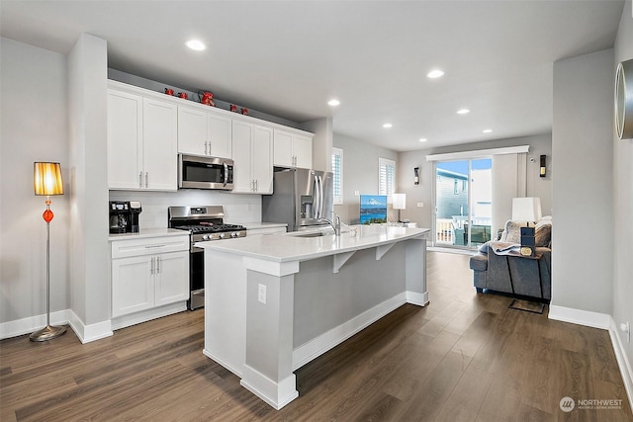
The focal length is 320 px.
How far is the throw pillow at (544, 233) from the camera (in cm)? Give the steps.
Edge pixels: (545, 216), (544, 246)
Real size: about 39.2 cm
Apparent size = sqrt((545 - 544)^2 + (246 - 216)^2) = 30 px
Depth = focal length * real size / apparent size = 320 * 39.2 / 30 = 418.1 cm
